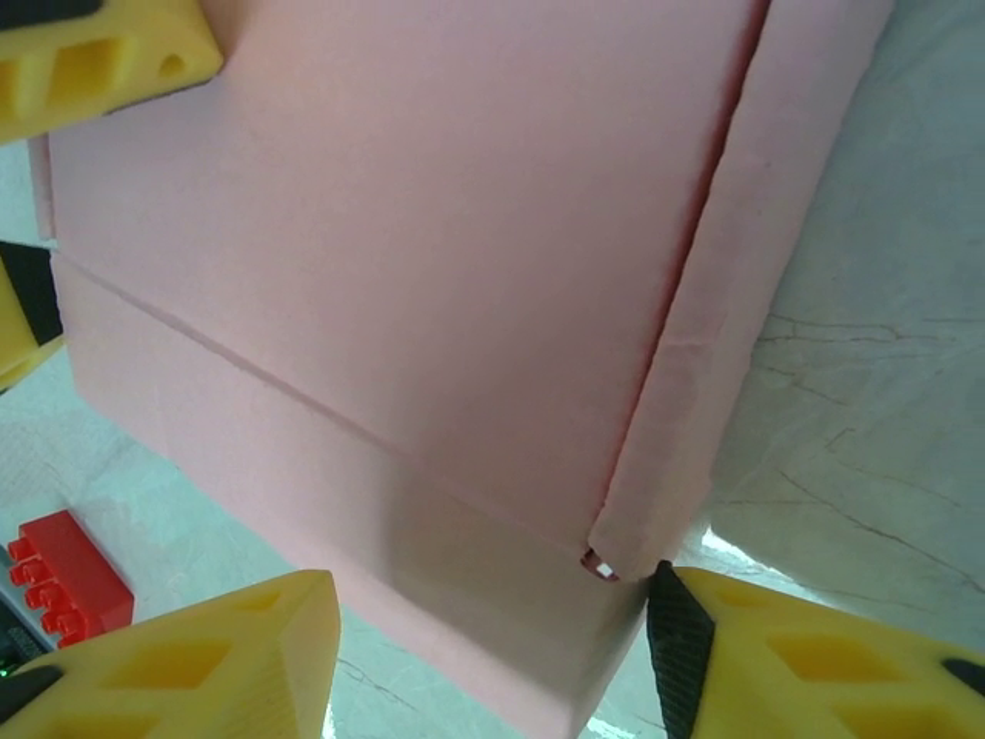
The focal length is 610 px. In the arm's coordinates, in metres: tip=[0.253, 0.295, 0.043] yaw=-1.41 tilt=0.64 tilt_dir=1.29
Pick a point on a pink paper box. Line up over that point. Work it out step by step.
Pink paper box: at (425, 280)
Where the gripper would land: (505, 591)
Offset right in the picture: about -0.013 m
Offset up in the picture: about 0.049 m
Picture right, in the arm's axes = (cos(yaw), sin(yaw)) = (cos(-1.41), sin(-1.41)) = (0.160, -0.987)
Picture up, in the arm's axes = (-sin(yaw), cos(yaw)) = (0.987, 0.160)
Move = offset right * picture right + offset up * picture up = -0.013 * (0.160, -0.987) + 0.049 * (0.987, 0.160) = (0.046, 0.021) m
New position = tip + move = (0.253, 0.295) + (0.046, 0.021) = (0.299, 0.316) m
Length of the move = sqrt(0.046^2 + 0.021^2) = 0.051 m
Lined up to begin with (within 0.02 m)? 0.051 >= 0.02, so no
